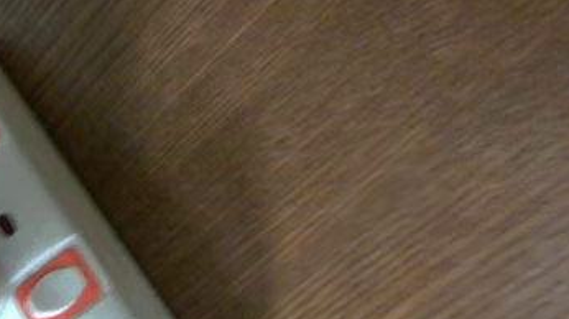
Is the spot at column 41, row 74 or is the spot at column 328, row 273 the farther one from the camera? The spot at column 41, row 74.
i need the depth for the spot at column 0, row 270
(in inches) 5.3 inches.
distance camera the spot at column 495, row 224
(in inches) 5.2 inches.
The spot at column 275, row 45: more than 8 inches from the lens or not? No.
If you measured from the camera, would the spot at column 352, row 193 or the spot at column 102, row 2 be closer? The spot at column 352, row 193.
How far would I have to move to get from the spot at column 275, row 45 to the spot at column 352, row 193 in a straight line? (in inches) 1.8 inches.
